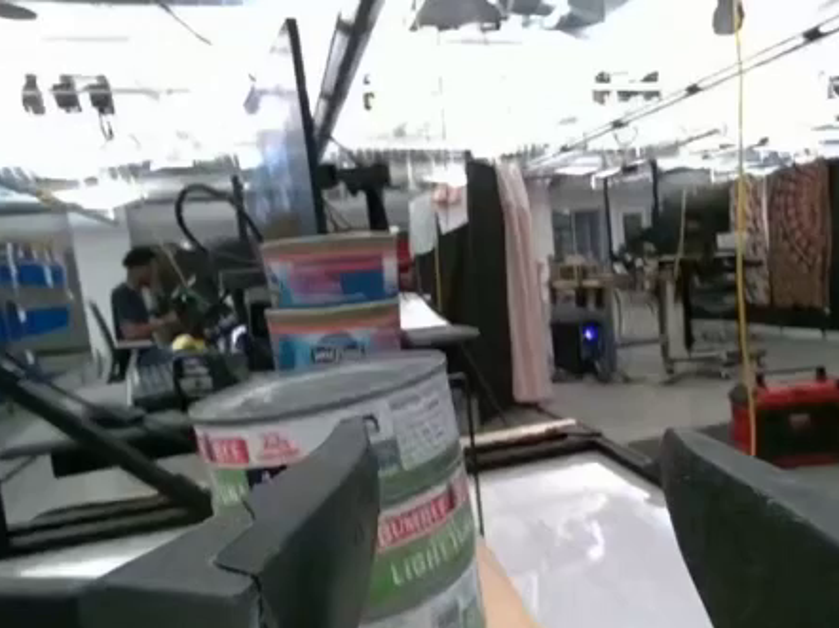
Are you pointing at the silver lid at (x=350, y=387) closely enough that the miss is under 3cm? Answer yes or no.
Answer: no
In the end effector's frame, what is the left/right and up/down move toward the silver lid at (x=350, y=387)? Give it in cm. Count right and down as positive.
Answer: (-4.6, 2.3)
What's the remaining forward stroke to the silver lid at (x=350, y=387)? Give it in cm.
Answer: 7.4
